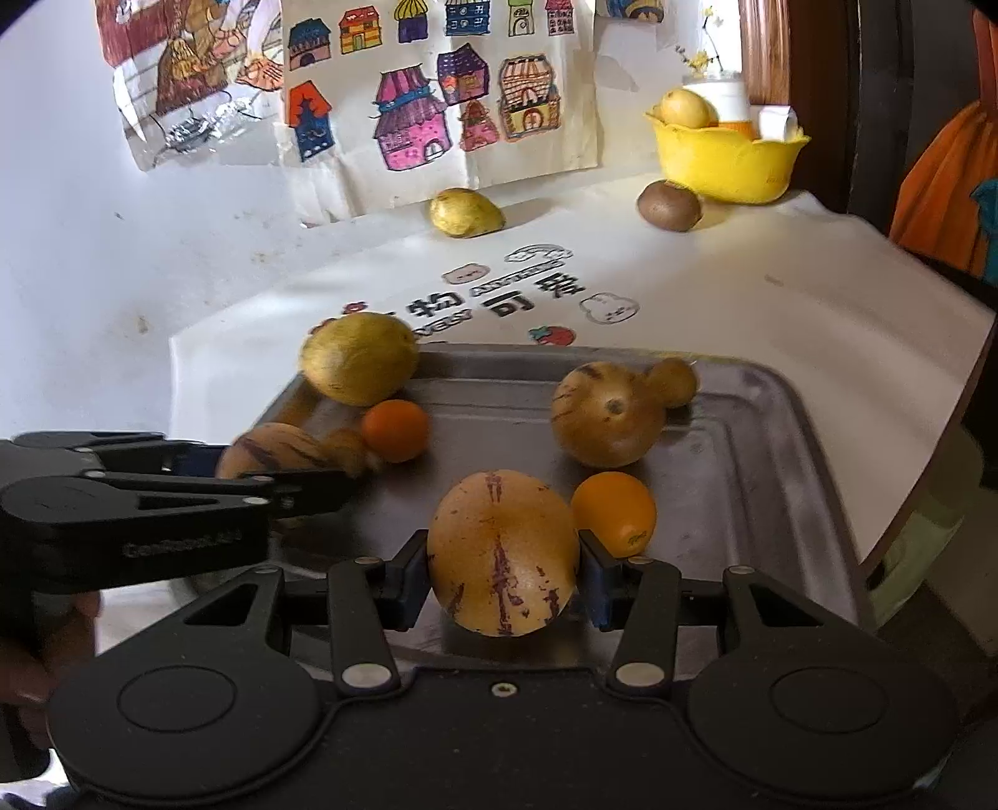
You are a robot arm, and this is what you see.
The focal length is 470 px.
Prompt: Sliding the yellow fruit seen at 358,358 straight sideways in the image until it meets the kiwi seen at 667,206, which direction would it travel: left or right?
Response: right

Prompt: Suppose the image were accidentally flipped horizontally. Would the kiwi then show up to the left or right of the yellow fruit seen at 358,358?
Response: left

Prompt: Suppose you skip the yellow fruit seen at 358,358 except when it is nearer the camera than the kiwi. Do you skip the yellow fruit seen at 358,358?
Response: no

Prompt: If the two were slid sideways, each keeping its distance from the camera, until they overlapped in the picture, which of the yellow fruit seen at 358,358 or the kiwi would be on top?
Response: the yellow fruit

